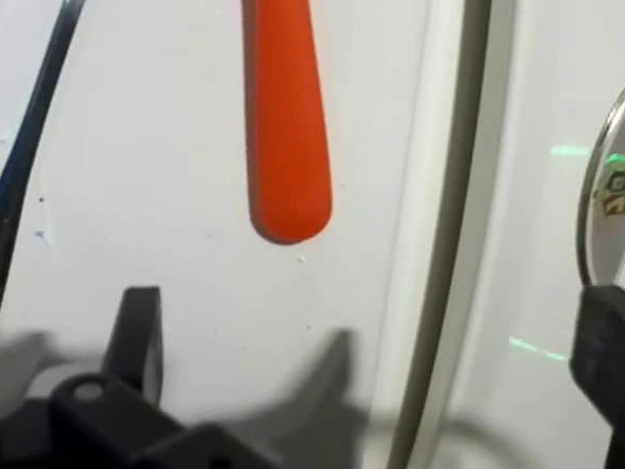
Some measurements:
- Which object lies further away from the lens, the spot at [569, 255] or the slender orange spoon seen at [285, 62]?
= spot at [569, 255]
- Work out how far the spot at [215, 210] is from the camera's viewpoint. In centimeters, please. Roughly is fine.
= 24
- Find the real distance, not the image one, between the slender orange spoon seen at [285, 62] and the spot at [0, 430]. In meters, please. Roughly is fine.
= 0.14
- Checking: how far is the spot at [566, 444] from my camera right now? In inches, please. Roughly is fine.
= 13
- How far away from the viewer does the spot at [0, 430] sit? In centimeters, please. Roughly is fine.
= 11
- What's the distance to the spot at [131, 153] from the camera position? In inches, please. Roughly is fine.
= 9
